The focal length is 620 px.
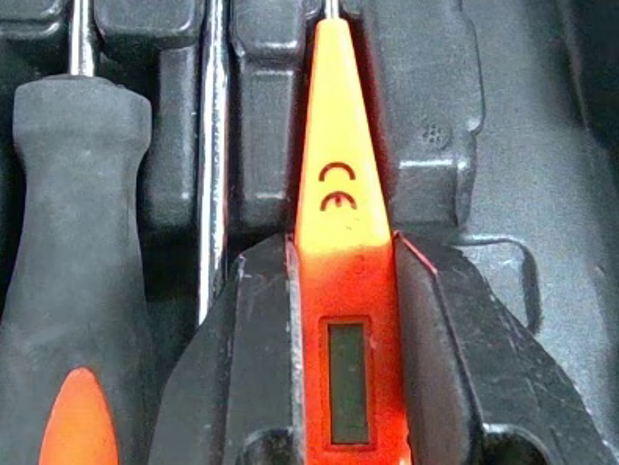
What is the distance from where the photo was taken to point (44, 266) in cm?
8.6

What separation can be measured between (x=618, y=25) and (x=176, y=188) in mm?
90

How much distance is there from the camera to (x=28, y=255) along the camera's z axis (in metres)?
0.087

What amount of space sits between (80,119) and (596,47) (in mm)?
99

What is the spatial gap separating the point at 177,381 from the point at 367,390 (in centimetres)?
3.2

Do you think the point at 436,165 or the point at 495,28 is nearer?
the point at 436,165

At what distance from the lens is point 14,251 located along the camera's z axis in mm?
93

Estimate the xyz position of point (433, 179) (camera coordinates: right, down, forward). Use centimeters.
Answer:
(2.0, -0.9, 10.2)

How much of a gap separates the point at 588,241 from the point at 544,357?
0.058 metres

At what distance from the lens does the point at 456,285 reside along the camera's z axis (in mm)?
80

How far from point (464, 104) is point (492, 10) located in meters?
0.037

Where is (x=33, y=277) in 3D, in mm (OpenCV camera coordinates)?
(-39, 6, 86)

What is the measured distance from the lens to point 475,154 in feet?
0.339

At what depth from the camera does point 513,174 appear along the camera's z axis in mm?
121

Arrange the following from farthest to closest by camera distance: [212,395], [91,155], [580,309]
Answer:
[580,309], [91,155], [212,395]

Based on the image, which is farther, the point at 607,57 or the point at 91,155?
the point at 607,57

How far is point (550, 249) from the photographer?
11.8 cm

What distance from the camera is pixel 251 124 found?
0.335ft

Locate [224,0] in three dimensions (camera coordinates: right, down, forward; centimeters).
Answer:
(-1.5, -4.0, 10.6)

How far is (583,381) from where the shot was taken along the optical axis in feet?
0.374

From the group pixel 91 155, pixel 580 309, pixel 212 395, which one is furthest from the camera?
pixel 580 309

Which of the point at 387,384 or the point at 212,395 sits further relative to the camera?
the point at 387,384

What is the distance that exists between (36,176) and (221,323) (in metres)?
0.037
